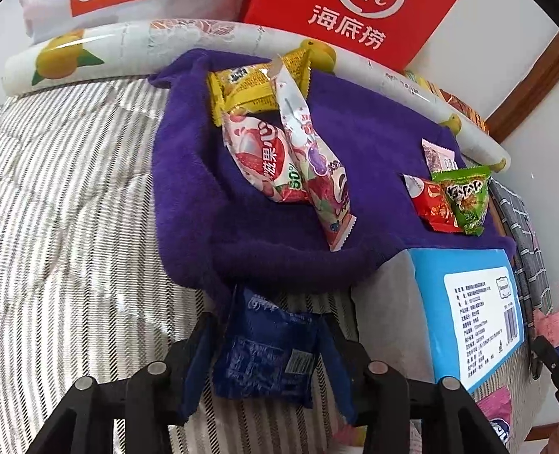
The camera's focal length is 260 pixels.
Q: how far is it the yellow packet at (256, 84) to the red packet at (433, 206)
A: 7.2 inches.
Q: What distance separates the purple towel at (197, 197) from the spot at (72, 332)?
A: 3.8 inches.
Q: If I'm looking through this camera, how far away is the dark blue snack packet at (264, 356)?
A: 3.8 inches.
